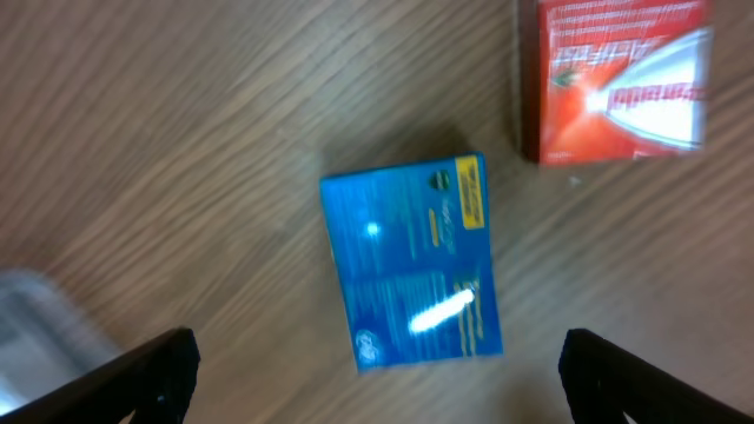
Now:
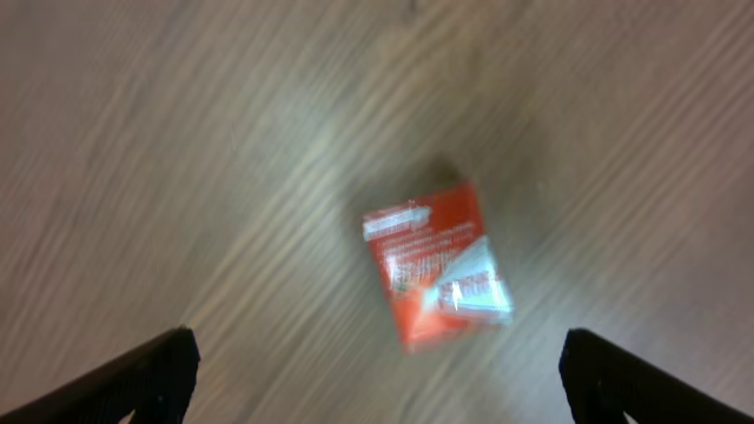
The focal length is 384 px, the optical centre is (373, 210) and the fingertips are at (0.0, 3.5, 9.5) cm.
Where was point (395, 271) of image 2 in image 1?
[561, 53]
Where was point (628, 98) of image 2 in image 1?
out of view
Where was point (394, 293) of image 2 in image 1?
[549, 86]
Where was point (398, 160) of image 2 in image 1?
out of view
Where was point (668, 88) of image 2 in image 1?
out of view
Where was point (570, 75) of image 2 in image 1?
out of view
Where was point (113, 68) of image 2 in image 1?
out of view
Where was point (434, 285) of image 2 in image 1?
[605, 88]
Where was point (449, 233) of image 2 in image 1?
[656, 12]
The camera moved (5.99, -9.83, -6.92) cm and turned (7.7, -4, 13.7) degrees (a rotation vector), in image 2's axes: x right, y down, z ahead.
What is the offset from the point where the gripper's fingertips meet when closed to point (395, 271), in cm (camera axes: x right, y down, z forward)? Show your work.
Match in image 1: (561, 53)
Lens distortion: small
Without the rotation = (561, 53) rotated by (-7.7, 4, -13.7) degrees = (548, 64)
Disparity in y = 64 - 271 = -207 px
Pixels from centre = 64 - 210 = -146 px
Depth = (focal length * move down - pixels from centre * move ahead) / disparity = (384 * (-9.83) - (-146) * (-6.92)) / (-207) = (-3774.72 - 1010.32) / (-207) = -4785.04 / (-207) = 23.1 cm
Right of the camera = (x - centre x) * depth / focal length = (395 - 373) * 23.1 / 384 = 1.3 cm
Down from the camera = (y - centre y) * depth / focal length = (271 - 210) * 23.1 / 384 = 3.7 cm
Offset = (right, down, depth) - fingertips = (1.3, 3.7, 23.1) - (0.0, 3.5, 9.5) = (1.3, 0.2, 13.6) cm
Between the fingers? no
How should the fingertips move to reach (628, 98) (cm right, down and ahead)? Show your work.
Match in image 1: out of view, so can't triangulate
Estimated depth ~ 23.9 cm
Right of the camera ~ 16.1 cm
Down from the camera ~ -7.1 cm
Offset = (right, down, depth) - fingertips = (16.1, -7.1, 23.9) - (0.0, 3.5, 9.5) = (16.1, -10.6, 14.4) cm
Between the fingers? no
